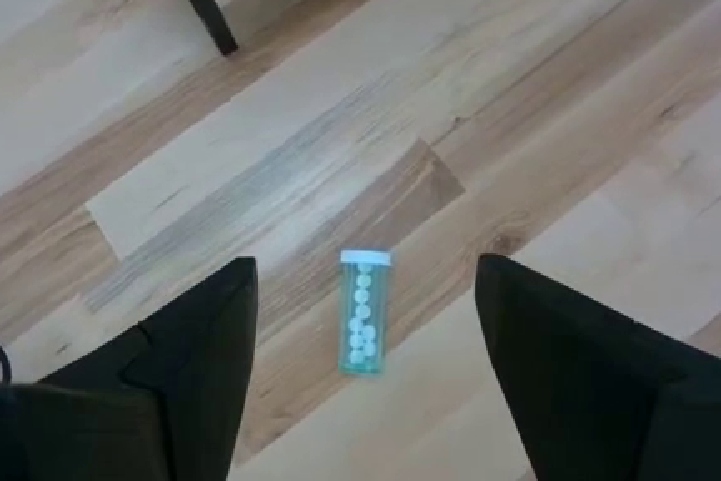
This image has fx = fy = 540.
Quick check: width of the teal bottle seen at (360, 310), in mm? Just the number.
25
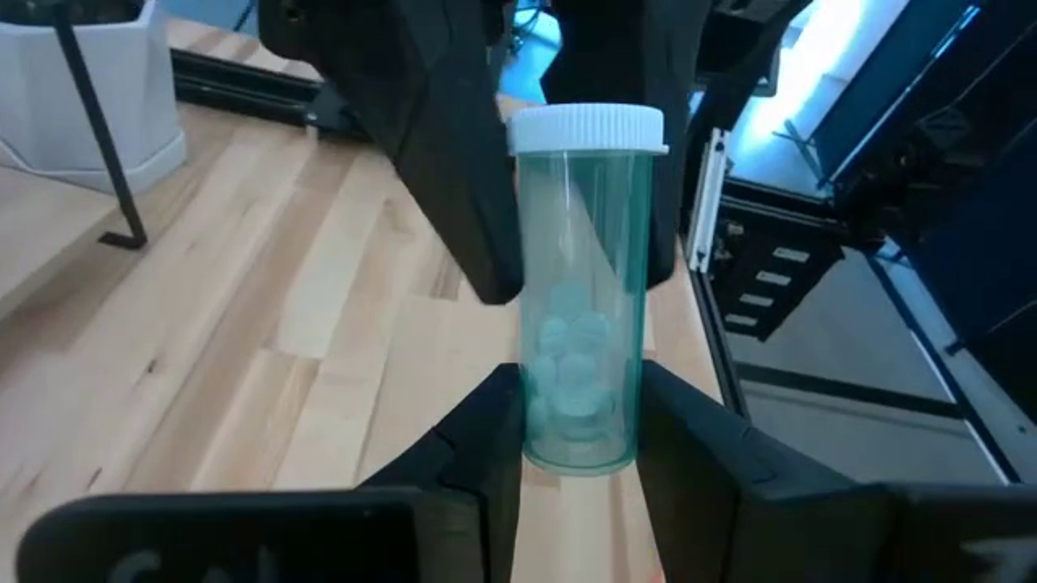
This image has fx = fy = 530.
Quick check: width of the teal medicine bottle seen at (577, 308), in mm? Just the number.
22
